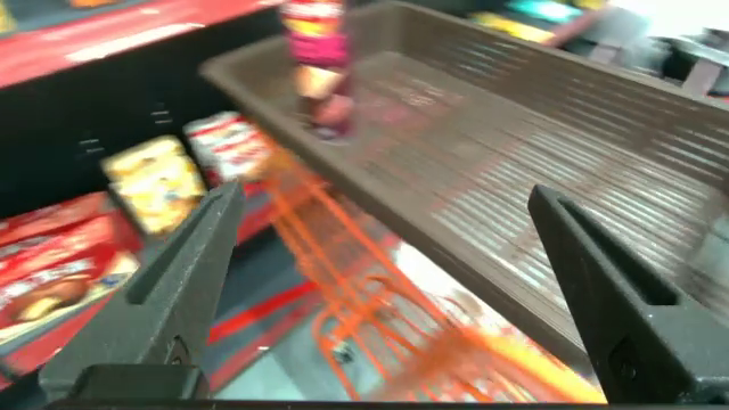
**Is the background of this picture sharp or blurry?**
Blurry

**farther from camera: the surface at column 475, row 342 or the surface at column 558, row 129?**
The surface at column 558, row 129 sits farther back.

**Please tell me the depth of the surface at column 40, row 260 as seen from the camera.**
56.3 cm.

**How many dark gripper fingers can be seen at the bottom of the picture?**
There are two gripper fingers.

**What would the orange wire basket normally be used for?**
Holding or carrying items

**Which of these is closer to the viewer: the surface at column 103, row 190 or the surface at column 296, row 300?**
The surface at column 103, row 190, by the look of it.

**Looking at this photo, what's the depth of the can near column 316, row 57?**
Close to 38.8 cm.

